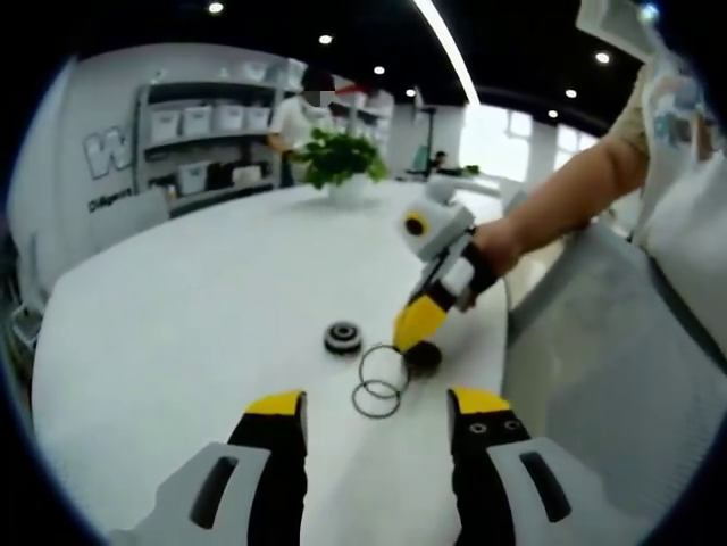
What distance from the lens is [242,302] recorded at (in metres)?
0.320

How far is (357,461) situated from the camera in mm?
150

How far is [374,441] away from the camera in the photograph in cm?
16.7

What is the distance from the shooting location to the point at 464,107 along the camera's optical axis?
3.705m

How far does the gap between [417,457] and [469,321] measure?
8.11 inches

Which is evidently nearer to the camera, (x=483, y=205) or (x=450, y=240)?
(x=450, y=240)

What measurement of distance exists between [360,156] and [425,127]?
175.18 inches

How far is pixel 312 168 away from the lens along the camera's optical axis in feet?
2.628

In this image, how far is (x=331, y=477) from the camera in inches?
5.34

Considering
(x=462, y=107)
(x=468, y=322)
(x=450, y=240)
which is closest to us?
(x=450, y=240)

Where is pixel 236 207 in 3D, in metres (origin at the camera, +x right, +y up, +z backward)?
(-0.568, 0.302, -0.870)

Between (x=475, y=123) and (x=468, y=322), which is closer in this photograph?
(x=468, y=322)

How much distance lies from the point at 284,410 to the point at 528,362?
0.296 metres

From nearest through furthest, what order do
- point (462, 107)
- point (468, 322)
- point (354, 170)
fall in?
1. point (468, 322)
2. point (354, 170)
3. point (462, 107)

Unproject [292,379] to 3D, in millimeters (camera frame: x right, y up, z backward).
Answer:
(-79, -99, -217)

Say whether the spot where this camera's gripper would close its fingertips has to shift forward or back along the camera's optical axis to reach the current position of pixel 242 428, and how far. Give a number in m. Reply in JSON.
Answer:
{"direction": "back", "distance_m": 0.046}

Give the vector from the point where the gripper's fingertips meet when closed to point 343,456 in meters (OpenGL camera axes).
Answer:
(-0.026, -0.081, -0.037)

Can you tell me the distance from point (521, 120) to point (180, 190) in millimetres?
5491

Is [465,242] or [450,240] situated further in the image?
[450,240]

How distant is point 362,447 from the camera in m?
0.162

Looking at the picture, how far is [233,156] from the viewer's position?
205.9cm

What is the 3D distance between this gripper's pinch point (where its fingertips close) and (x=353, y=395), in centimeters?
10.8

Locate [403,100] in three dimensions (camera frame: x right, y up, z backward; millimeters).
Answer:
(663, 3756, -4044)

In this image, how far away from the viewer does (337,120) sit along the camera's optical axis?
2.939 m

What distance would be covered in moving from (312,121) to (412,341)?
1.759 metres

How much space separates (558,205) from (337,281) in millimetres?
343

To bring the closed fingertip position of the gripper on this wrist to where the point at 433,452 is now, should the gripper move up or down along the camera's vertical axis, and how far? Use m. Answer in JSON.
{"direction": "down", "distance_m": 0.083}
